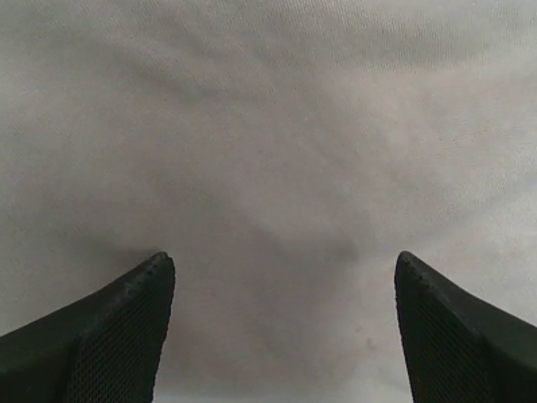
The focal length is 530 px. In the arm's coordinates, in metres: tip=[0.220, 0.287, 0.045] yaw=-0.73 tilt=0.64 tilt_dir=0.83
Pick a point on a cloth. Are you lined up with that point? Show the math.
Cloth: pixel (281, 76)
Going straight down, the gripper lands at: (283, 233)
Error right in the image ≈ 0.000 m
Error up in the image ≈ 0.051 m
Image right, in the arm's axes = (cos(yaw), sin(yaw)) = (cos(-0.73), sin(-0.73)) = (0.745, -0.667)
Image up, in the arm's axes = (-sin(yaw), cos(yaw)) = (0.667, 0.745)
Move = error right × image right + error up × image up = 0.000 × (0.745, -0.667) + 0.051 × (0.667, 0.745) = (0.034, 0.038) m
Goal = tip + move = (0.220, 0.287) + (0.034, 0.038) = (0.254, 0.325) m
Length of the move = √(0.034² + 0.038²) = 0.051 m
Lined up (within 0.02 m)? 0.051 ≥ 0.02, so no
